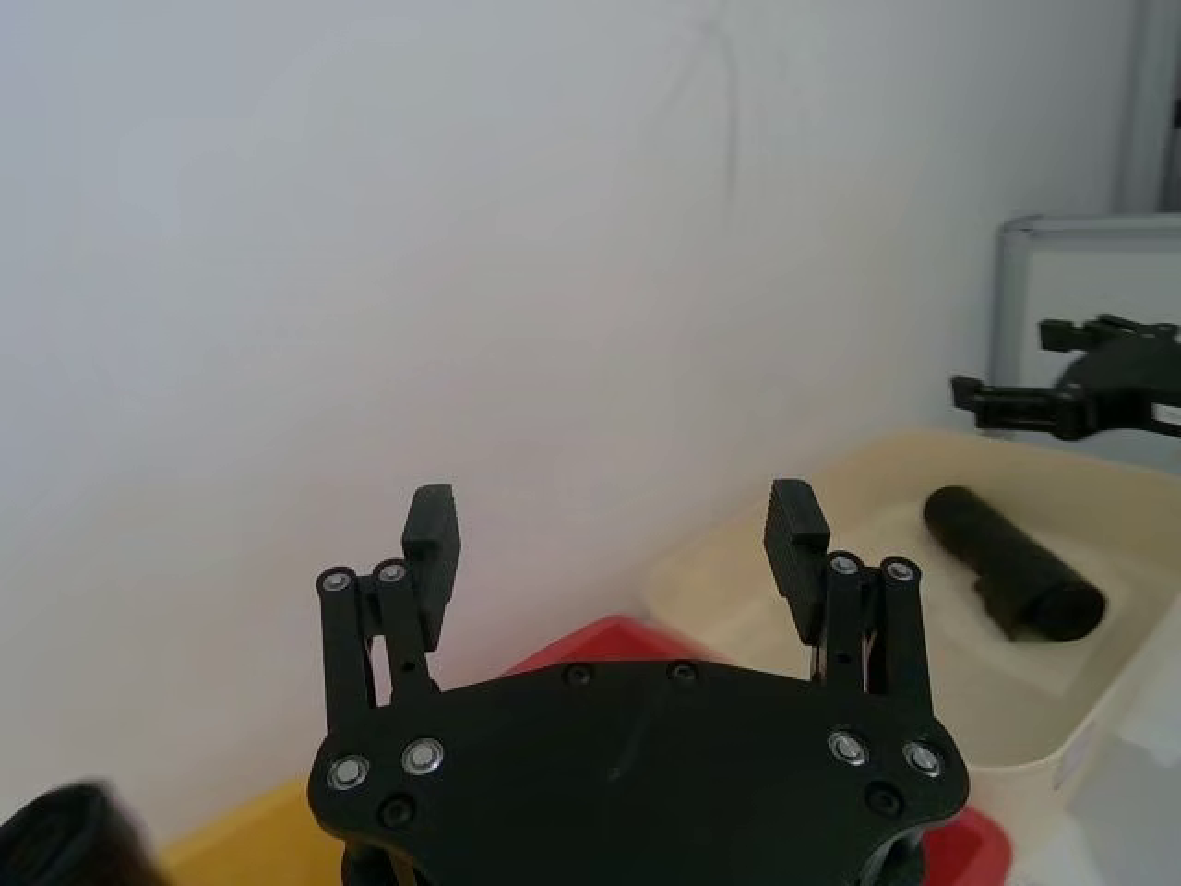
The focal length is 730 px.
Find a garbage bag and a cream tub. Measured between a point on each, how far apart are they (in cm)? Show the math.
Garbage bag: at (1012, 565), depth ≈ 54.7 cm
Cream tub: at (868, 484), depth ≈ 70.4 cm
Gap in the image plane ≈ 7.3 cm
Depth gap = 70.4 - 54.7 = 15.7 cm
Distance = √(gap in the image plane² + depth gap²) = √(7.3² + 15.7²) = 17.3 cm
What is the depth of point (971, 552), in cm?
59.4
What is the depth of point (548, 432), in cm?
48.2
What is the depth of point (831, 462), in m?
0.711
